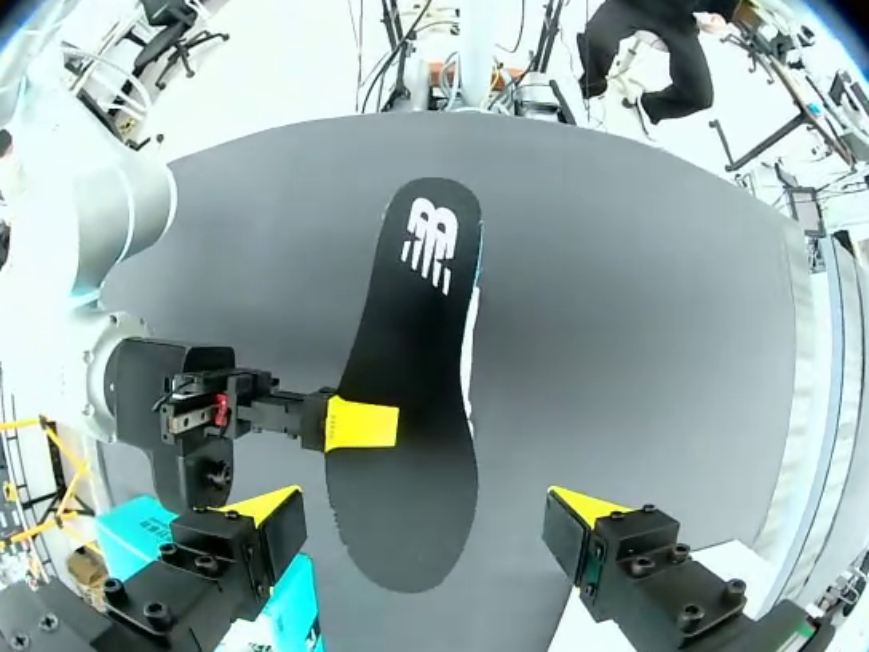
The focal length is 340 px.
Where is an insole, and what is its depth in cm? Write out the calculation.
Pixel: (404, 499)
Opposite edges: (340, 384), (460, 386)
Size in the image = √((460 − 340)² + (386 − 384)²) = 120 px
Real size ≈ 6.6 cm
Depth = focal length × real size ÷ size in the image = 340 × 6.6 ÷ 120 = 18.7 cm
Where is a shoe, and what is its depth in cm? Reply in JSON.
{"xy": [649, 125], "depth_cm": 104.2}
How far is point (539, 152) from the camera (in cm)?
39.7
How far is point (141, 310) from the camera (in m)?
0.453
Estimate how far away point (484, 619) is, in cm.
41.9
